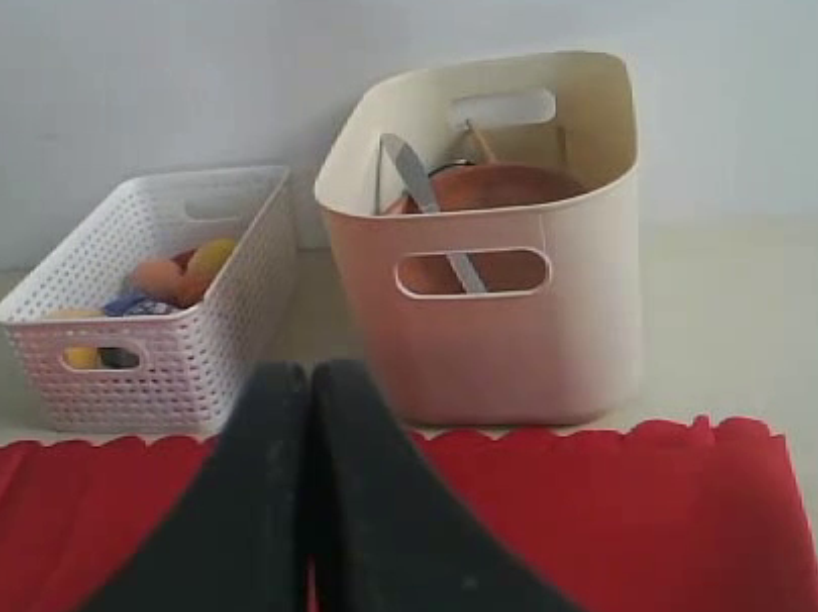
[request] how wide would u say the basket seen at [198, 354] is
Measure in mm. Number only.
[reply] 199
[request] The basket seen at [198, 354] — depth? Measure in mm. Number only.
[reply] 598
